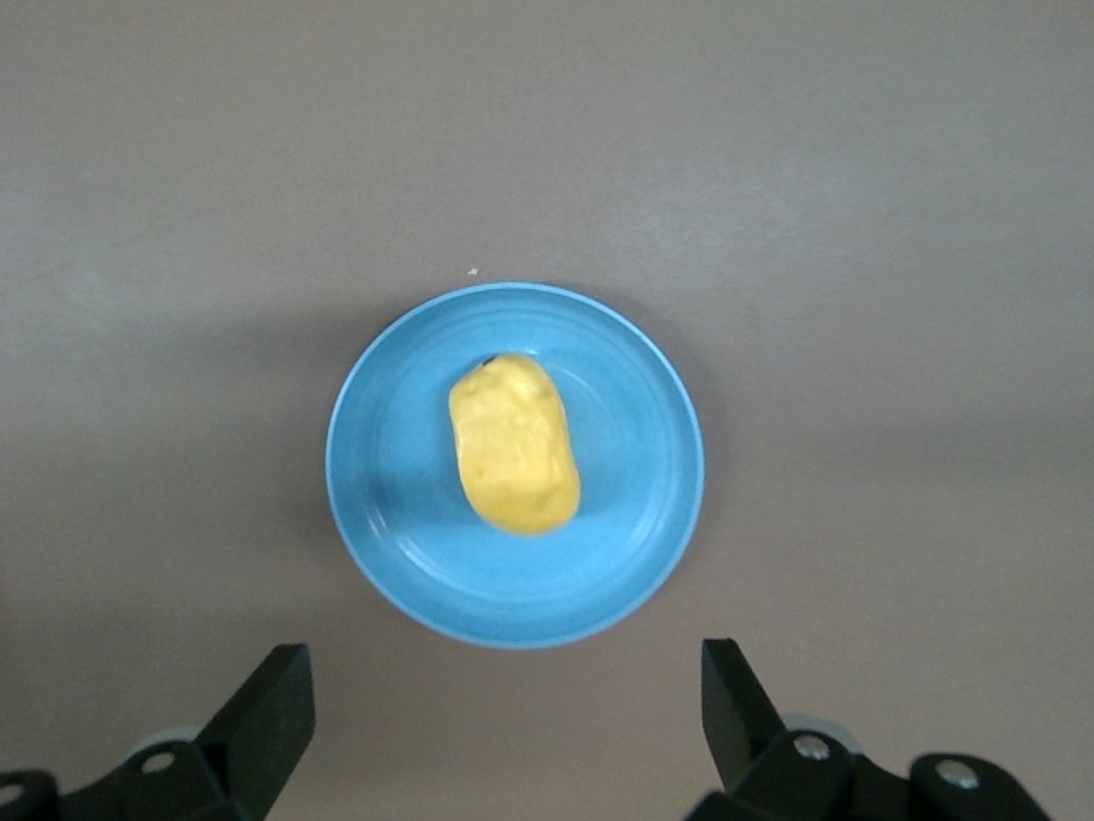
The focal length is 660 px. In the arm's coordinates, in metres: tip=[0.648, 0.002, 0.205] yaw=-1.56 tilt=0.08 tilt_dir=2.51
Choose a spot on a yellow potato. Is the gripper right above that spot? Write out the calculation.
Yellow potato: at (518, 471)
Where the gripper would land: (540, 478)
Error right in the picture ≈ -0.011 m
Error up in the picture ≈ 0.004 m
Picture right, in the arm's axes = (cos(yaw), sin(yaw)) = (cos(-1.56), sin(-1.56)) = (0.011, -1.000)
Picture up, in the arm's axes = (-sin(yaw), cos(yaw)) = (1.000, 0.011)
Move = error right · picture right + error up · picture up = -0.011 · (0.011, -1.000) + 0.004 · (1.000, 0.011) = (0.004, 0.011) m
Goal = tip + move = (0.648, 0.002) + (0.004, 0.011) = (0.652, 0.013) m
Distance to move = √(0.004² + 0.011²) = 0.012 m
Lined up (within 0.02 m)? 0.012 < 0.02, so yes
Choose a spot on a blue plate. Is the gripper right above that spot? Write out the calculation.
Blue plate: at (484, 585)
Where the gripper would land: (540, 478)
Error right in the picture ≈ -0.035 m
Error up in the picture ≈ -0.072 m
Picture right, in the arm's axes = (cos(yaw), sin(yaw)) = (cos(-1.56), sin(-1.56)) = (0.011, -1.000)
Picture up, in the arm's axes = (-sin(yaw), cos(yaw)) = (1.000, 0.011)
Move = error right · picture right + error up · picture up = -0.035 · (0.011, -1.000) + (-0.072) · (1.000, 0.011) = (-0.072, 0.034) m
Goal = tip + move = (0.648, 0.002) + (-0.072, 0.034) = (0.576, 0.036) m
Distance to move = √((-0.072)² + 0.034²) = 0.080 m
Lined up (within 0.02 m)? 0.080 ≥ 0.02, so no
